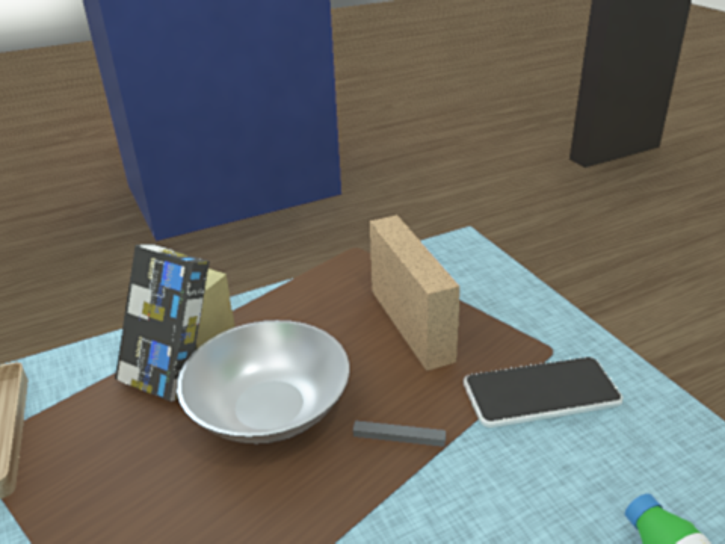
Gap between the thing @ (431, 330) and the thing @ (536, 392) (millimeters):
31 mm
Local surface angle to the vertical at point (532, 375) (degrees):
90°
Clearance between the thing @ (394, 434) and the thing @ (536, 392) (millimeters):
41 mm
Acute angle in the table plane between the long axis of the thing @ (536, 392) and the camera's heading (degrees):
82°
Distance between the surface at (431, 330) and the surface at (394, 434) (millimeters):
123 mm
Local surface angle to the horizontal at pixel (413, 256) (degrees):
0°
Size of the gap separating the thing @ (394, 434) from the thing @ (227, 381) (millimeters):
29 mm
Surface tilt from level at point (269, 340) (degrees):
56°
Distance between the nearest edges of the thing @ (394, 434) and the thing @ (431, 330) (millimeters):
96 mm
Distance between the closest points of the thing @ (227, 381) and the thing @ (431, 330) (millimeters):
91 mm
